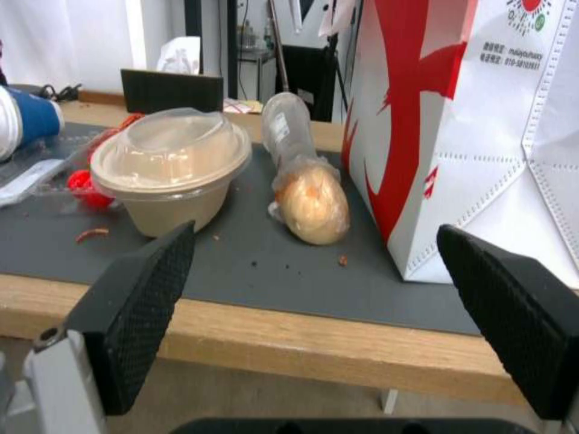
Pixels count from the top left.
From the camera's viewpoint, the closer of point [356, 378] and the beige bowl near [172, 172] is point [356, 378].
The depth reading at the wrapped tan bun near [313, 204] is 32 centimetres.
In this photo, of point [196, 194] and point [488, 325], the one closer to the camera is point [488, 325].
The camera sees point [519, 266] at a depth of 9 centimetres.
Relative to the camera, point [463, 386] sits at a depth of 20 centimetres.
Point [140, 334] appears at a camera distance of 8 centimetres.
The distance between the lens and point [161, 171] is 28 centimetres.
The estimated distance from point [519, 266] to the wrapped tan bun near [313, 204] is 23 centimetres.
